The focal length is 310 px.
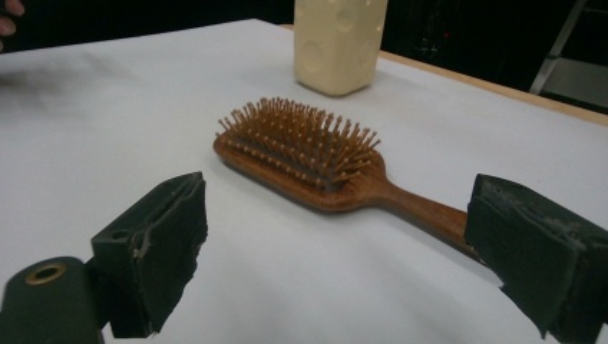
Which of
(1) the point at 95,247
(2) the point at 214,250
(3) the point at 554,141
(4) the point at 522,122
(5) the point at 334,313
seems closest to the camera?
(1) the point at 95,247

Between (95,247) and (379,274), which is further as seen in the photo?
(379,274)

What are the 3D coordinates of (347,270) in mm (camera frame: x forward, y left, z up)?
(176, -25, -56)

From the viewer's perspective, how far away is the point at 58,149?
25.9cm

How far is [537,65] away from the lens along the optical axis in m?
1.41

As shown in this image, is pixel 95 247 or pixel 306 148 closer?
pixel 95 247

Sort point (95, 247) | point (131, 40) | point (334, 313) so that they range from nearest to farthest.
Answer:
point (95, 247)
point (334, 313)
point (131, 40)

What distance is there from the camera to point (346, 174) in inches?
8.31

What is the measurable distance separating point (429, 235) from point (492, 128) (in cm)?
18.5

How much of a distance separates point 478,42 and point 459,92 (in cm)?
152.1

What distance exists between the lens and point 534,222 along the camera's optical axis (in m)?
0.07

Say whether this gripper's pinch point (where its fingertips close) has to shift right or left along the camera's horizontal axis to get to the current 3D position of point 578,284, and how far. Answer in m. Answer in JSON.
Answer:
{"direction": "right", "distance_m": 0.043}

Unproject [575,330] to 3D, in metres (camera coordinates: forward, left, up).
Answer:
(0.061, -0.053, -0.031)

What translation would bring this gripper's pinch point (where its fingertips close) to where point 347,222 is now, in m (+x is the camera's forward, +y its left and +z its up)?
(0.093, -0.020, -0.027)

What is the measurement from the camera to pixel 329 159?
21.2cm

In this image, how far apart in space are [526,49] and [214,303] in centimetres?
176.6

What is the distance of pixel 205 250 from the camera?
18.3 centimetres

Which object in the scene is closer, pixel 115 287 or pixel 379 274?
pixel 115 287

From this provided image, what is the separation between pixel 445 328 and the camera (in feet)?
0.49

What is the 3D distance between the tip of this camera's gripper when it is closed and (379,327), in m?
0.08

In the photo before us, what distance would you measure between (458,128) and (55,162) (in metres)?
0.36

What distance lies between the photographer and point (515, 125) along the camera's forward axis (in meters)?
0.32

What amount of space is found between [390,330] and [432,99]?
296mm

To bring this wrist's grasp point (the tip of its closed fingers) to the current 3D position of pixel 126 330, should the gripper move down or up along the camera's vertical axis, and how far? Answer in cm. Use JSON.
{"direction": "down", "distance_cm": 2.7}

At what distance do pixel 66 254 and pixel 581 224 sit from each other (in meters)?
0.23

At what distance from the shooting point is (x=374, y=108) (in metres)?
0.34

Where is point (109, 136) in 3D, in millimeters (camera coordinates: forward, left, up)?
(278, 174, 31)
